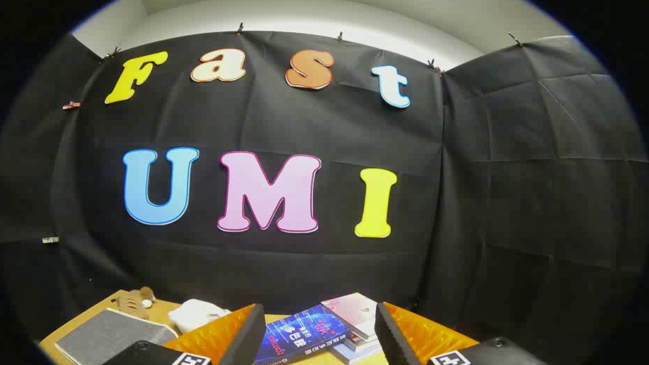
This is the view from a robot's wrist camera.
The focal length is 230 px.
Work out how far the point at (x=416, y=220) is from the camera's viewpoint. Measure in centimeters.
93.8 centimeters.
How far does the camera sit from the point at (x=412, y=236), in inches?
36.4 inches.
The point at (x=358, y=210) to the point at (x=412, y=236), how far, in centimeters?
29.7 centimeters.
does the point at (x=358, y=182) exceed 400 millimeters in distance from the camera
Yes.
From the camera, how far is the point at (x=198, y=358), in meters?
0.052 meters.
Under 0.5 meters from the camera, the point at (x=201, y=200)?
No.
